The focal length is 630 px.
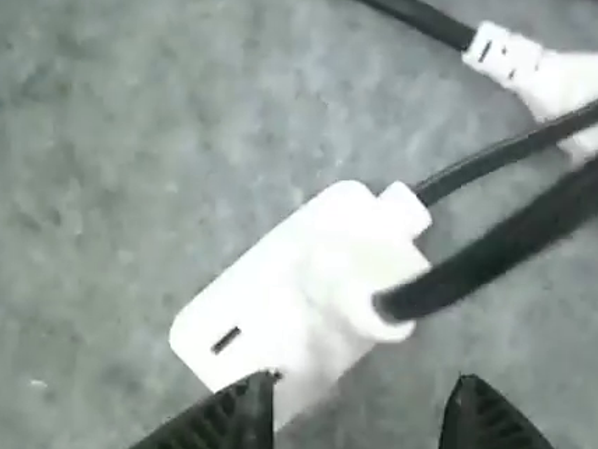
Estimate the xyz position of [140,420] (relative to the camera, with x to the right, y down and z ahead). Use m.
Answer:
(-0.035, 0.044, 0.139)

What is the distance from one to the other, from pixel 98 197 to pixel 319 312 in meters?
0.052

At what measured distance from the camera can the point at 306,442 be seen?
0.469 ft

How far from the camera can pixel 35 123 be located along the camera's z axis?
131 mm

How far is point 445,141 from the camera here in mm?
137

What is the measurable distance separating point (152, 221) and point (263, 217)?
0.077ft

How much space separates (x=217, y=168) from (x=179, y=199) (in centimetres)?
1.0

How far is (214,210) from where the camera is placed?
135 millimetres

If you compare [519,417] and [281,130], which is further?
[281,130]

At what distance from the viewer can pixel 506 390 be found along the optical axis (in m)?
0.145

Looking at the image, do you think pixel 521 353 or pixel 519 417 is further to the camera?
pixel 521 353

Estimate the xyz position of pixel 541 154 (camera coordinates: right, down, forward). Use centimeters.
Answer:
(5.2, -1.5, 13.8)

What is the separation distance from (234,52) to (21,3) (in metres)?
0.043

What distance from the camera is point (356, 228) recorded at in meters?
0.129

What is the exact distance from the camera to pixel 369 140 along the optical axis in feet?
0.445

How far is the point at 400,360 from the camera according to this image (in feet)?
0.468

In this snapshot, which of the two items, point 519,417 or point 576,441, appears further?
point 576,441

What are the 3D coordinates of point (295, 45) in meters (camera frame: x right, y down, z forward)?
(-0.001, -0.037, 0.133)

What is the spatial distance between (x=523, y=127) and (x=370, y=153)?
0.033 metres

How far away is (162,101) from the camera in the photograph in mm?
132

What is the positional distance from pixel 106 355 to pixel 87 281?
0.017m
